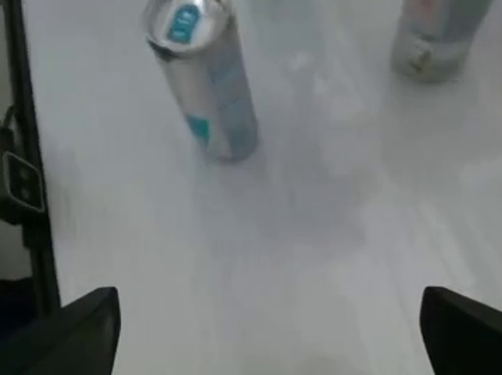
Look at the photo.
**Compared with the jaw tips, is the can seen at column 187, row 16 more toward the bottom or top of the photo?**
The can seen at column 187, row 16 is closer to the top edge than the jaw tips.

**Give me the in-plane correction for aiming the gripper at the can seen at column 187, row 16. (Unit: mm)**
36 mm to the left and 82 mm up in the tool frame.

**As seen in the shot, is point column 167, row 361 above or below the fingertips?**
Point column 167, row 361 appears below the fingertips in the shot.

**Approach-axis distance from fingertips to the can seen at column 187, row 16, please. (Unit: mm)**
Something like 193 mm.

